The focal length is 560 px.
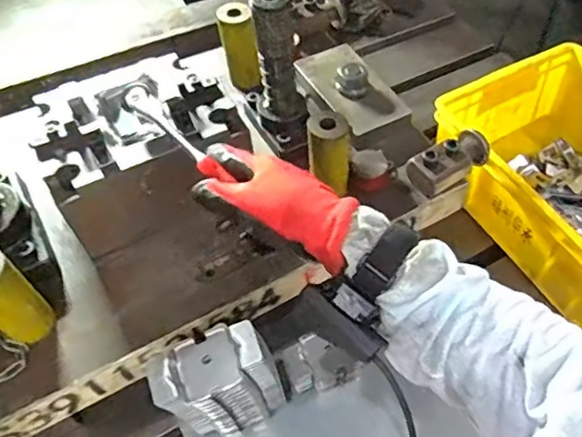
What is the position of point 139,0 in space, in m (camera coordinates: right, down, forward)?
(-0.305, -0.452, 1.233)

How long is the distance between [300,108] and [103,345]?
1.026 ft

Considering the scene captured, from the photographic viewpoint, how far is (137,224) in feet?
1.88

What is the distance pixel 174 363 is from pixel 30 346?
0.14 m

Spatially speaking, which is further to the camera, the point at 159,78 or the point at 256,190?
the point at 159,78

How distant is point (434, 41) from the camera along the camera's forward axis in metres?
0.96

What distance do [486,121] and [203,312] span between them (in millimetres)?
500

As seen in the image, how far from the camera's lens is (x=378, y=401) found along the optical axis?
597mm

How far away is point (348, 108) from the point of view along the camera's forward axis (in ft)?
2.19

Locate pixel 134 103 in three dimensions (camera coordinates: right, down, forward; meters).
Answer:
(-0.137, -0.104, 0.537)

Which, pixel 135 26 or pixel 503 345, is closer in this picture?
pixel 503 345

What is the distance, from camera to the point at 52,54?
1.20 metres

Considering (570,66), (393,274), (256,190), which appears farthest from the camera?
(570,66)

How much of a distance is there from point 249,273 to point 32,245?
198 mm

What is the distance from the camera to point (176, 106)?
55.5 centimetres

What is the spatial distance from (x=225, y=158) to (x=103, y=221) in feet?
0.49

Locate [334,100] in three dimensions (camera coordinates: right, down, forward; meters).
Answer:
(0.056, -0.143, 0.675)

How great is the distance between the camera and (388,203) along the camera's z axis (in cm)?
60.3

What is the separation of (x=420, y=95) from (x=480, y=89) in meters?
0.14

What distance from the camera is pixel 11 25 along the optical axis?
3.904ft

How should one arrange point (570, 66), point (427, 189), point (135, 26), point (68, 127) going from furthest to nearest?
1. point (135, 26)
2. point (570, 66)
3. point (427, 189)
4. point (68, 127)

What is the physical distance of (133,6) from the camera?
1232mm

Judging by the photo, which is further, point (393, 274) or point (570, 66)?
point (570, 66)
